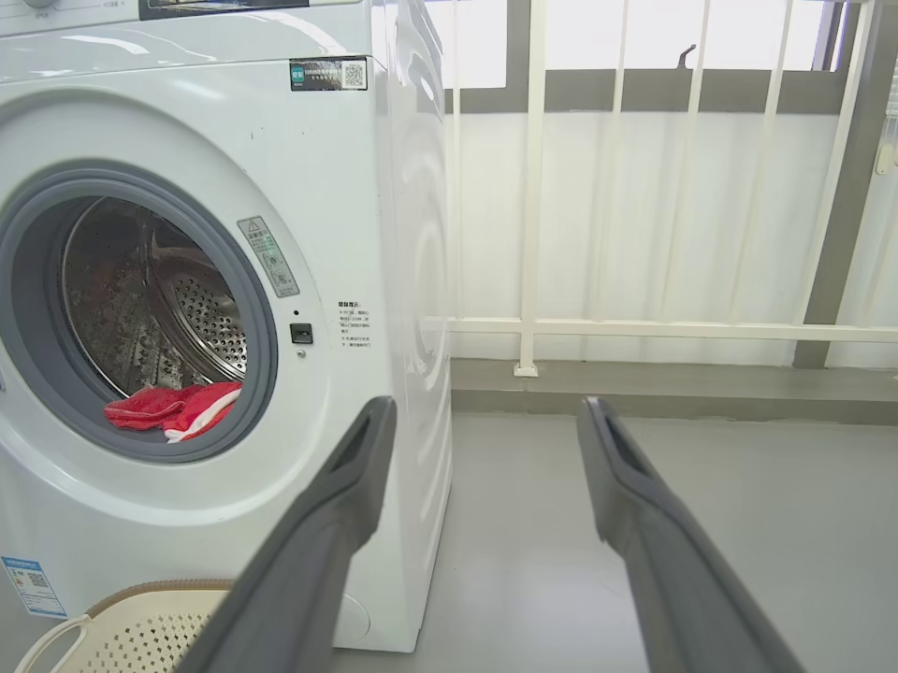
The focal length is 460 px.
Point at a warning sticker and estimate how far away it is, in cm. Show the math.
Pixel: (253, 227)
Edges: (248, 218), (291, 295)
Size in the image = √((291 − 248)² + (295 − 218)²) = 88 px
Physical size ≈ 8.4 cm
Depth = focal length × physical size ÷ size in the image = 460 × 8.4 ÷ 88 = 43.9 cm
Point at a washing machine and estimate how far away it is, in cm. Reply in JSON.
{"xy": [158, 185], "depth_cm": 44.5}
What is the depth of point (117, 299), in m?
0.799
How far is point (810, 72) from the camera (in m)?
1.147
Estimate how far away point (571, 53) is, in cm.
122.9
